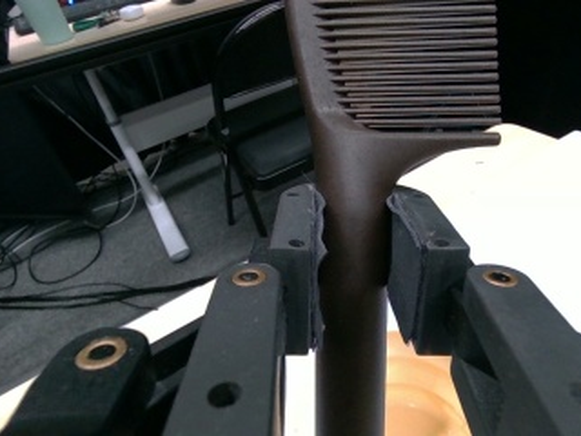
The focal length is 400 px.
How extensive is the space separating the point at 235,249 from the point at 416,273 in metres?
1.36

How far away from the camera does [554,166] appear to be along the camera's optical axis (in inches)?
16.54

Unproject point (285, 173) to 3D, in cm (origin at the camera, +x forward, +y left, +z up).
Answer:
(99.4, 0.9, 11.1)

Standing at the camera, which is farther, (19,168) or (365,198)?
(19,168)

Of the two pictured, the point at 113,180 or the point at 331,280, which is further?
the point at 113,180

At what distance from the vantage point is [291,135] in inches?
41.93

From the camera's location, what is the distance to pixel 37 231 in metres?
1.73

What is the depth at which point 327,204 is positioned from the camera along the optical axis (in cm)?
10.1

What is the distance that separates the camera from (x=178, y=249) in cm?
141.9

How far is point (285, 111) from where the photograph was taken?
45.43 inches

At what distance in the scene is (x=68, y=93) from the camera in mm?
1506

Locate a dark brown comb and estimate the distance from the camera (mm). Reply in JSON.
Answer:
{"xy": [402, 64], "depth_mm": 98}

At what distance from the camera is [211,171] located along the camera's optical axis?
1853 mm

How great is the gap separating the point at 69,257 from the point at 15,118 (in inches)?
20.94

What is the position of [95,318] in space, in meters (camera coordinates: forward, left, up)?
(1.309, 0.618, -0.322)

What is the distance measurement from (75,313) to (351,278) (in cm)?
146.4

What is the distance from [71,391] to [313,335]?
4.6cm

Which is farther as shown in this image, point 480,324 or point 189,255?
point 189,255
